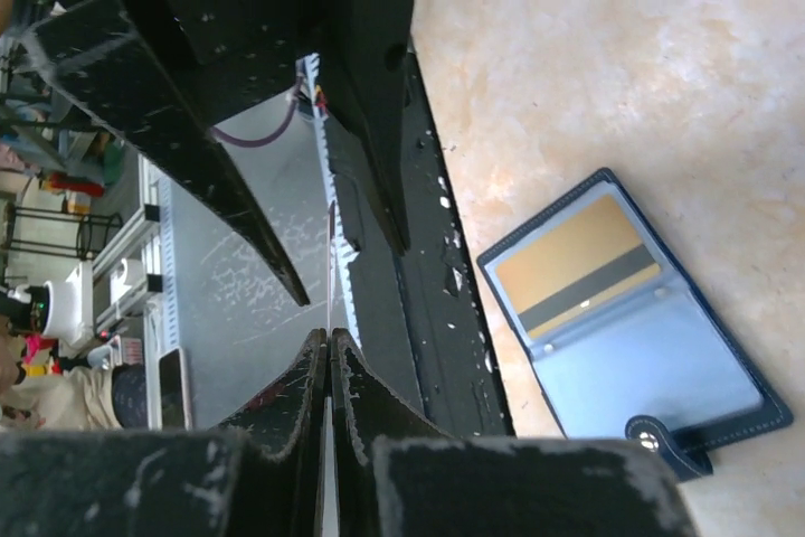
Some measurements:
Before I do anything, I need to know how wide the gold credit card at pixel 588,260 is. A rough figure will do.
I'd estimate 5 centimetres.
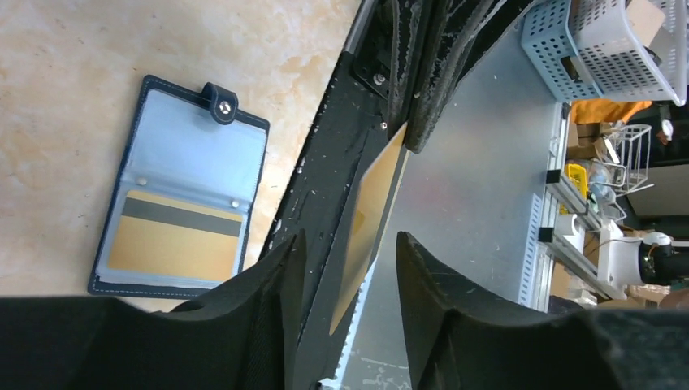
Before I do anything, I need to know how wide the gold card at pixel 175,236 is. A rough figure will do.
I'd estimate 5 centimetres.
